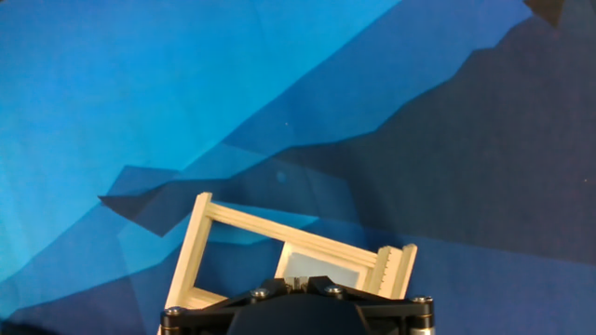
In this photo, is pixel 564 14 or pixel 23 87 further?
pixel 23 87

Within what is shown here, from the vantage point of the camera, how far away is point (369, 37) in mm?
290

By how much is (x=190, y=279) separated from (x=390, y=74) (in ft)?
0.65

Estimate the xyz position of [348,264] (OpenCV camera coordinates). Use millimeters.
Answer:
(32, 62, 287)

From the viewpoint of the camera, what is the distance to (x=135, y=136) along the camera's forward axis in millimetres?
301

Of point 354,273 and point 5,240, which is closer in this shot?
point 354,273

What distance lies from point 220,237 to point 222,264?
0.063ft

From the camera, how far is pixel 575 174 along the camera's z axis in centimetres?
28.5

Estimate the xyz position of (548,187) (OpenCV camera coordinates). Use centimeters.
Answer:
(16.7, 0.9, 28.6)

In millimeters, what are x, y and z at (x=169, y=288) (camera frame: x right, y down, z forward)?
(-95, 82, 302)

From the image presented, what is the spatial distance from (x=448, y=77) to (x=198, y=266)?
0.715ft

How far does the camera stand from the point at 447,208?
290 mm

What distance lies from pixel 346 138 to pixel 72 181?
0.655 ft

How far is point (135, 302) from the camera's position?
30.4 cm

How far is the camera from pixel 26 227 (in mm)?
307

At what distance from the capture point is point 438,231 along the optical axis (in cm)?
29.1

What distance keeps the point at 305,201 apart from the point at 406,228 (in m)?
0.07

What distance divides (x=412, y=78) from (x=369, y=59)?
1.27 inches

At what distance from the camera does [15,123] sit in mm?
306

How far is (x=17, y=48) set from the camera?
305mm
